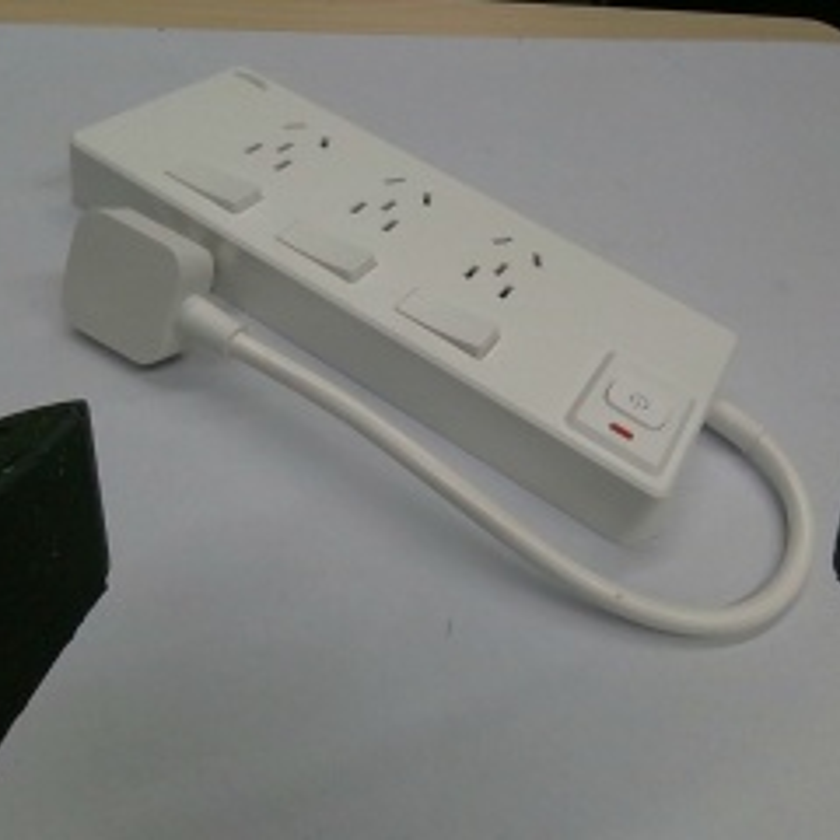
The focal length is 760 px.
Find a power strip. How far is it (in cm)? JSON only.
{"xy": [519, 344], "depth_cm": 22.2}
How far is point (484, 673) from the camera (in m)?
0.179
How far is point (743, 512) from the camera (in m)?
0.232
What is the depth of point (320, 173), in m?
0.256
